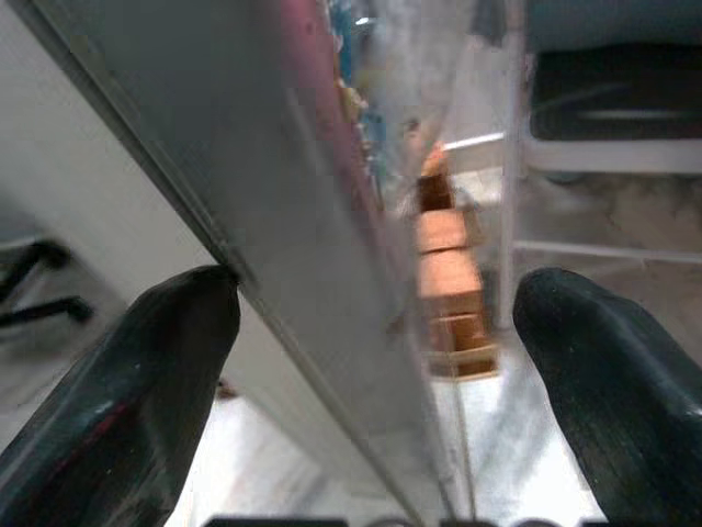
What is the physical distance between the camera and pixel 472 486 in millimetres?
697

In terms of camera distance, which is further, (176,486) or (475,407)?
(475,407)

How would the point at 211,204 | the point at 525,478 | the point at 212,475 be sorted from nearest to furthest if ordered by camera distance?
the point at 211,204
the point at 525,478
the point at 212,475

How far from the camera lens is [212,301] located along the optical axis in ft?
0.284

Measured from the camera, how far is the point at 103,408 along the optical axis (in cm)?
5.7

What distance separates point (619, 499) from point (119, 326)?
0.269 feet

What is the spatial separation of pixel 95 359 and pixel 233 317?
33 millimetres

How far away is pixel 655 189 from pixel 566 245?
257 millimetres

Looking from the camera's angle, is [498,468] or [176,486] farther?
[498,468]

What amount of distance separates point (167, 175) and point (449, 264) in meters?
0.684

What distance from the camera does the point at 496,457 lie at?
28.06 inches

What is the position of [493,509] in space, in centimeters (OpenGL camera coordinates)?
(21.4, -36.6, -67.0)

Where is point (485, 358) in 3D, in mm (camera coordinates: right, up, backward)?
(233, -158, -774)

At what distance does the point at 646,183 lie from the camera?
2.996 feet

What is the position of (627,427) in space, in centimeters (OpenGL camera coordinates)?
(4.0, -2.3, -6.4)

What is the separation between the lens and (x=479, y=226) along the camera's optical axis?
957 millimetres

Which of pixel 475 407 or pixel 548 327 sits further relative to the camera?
pixel 475 407

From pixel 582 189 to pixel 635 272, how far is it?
21.5 centimetres

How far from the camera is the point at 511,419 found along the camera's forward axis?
0.740 m

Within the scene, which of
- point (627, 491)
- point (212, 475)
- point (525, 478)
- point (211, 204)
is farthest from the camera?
point (212, 475)

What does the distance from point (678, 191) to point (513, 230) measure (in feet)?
1.444

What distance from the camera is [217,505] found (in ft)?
2.553

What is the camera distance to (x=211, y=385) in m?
0.088
